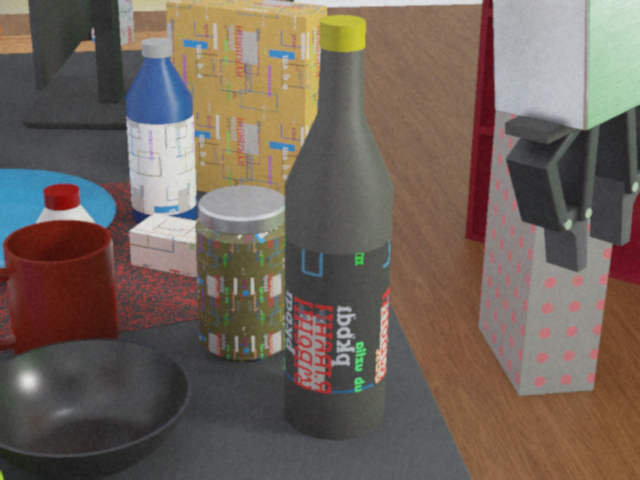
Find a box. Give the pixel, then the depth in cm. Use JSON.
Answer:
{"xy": [247, 85], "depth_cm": 118.9}

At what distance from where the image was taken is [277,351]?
3.032 feet

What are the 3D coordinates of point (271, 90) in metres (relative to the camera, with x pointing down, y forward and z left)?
(-0.157, 1.180, 0.051)

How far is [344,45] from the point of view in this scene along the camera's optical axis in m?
0.724

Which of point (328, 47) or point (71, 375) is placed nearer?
point (328, 47)

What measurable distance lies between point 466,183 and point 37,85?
2307 millimetres

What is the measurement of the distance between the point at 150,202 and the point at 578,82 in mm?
755

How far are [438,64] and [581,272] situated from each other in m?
2.551

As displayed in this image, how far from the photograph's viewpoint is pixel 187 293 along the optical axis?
103.2cm

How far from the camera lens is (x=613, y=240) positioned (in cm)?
53.6

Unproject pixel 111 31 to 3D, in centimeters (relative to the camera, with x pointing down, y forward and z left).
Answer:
(-27.5, 148.3, 27.5)

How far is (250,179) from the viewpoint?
4.041 feet

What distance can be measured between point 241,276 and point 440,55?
4005 millimetres

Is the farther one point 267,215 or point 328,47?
point 267,215

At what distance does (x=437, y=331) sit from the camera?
2.556 metres

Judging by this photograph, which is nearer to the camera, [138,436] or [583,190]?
[583,190]

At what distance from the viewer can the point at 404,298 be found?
2703mm

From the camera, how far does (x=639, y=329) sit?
2577 millimetres
